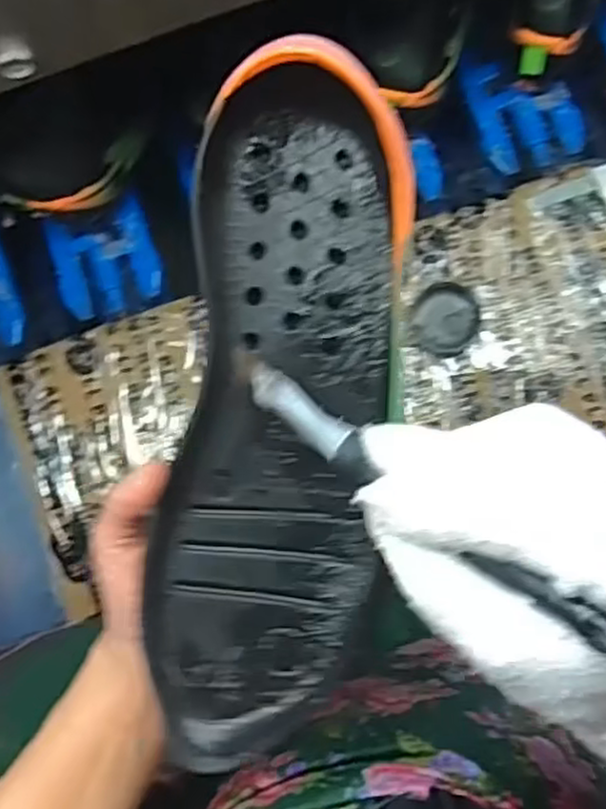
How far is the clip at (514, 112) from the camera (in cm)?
68.3
